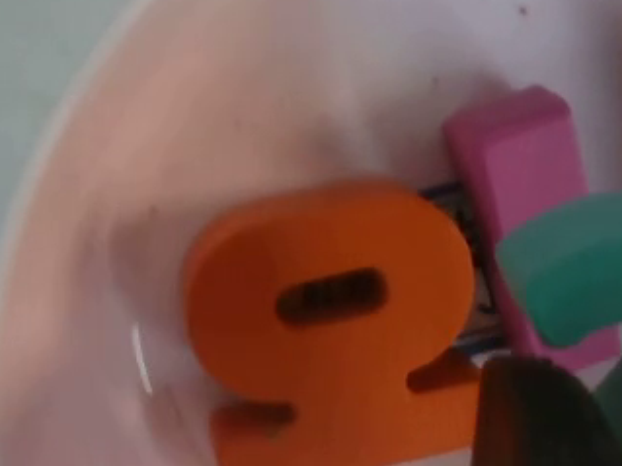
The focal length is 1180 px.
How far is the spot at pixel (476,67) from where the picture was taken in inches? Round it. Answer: roughly 6 inches
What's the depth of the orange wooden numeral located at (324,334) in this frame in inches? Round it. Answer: roughly 6 inches
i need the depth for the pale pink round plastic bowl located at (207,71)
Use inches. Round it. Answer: roughly 6 inches
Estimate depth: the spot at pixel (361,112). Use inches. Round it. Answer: roughly 6 inches
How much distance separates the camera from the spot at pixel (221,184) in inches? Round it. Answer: roughly 6 inches
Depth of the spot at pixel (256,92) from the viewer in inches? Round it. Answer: roughly 6 inches
